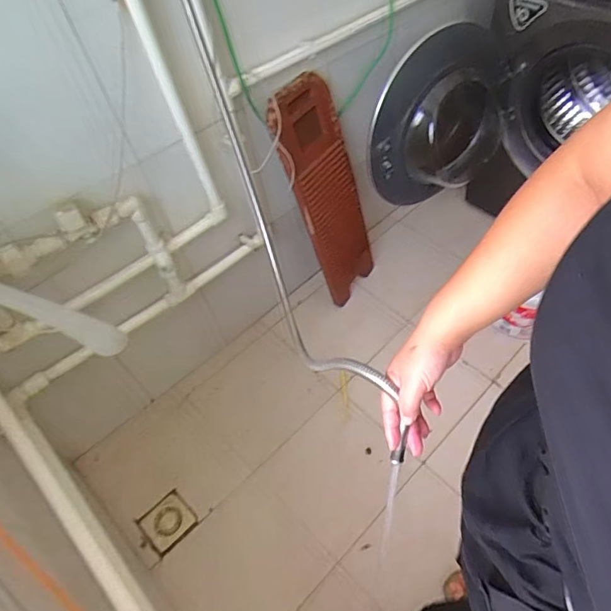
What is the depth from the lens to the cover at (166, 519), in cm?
113.5
